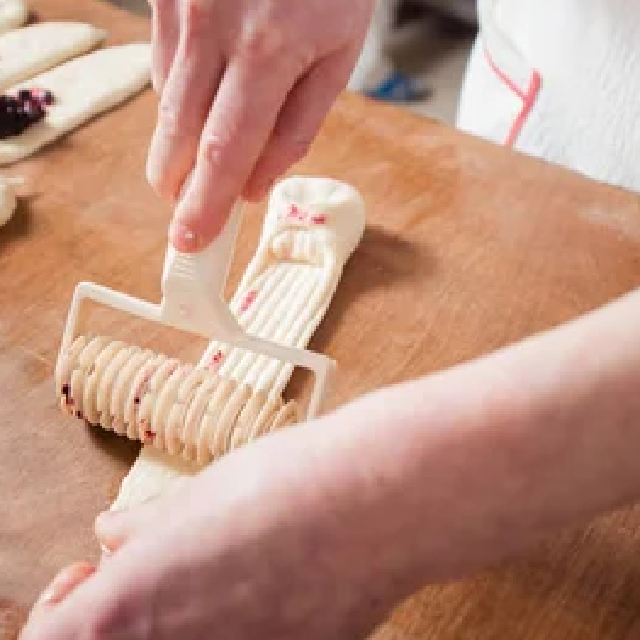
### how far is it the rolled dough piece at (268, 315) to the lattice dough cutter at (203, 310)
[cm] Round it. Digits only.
10

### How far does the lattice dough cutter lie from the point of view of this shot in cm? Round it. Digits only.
56

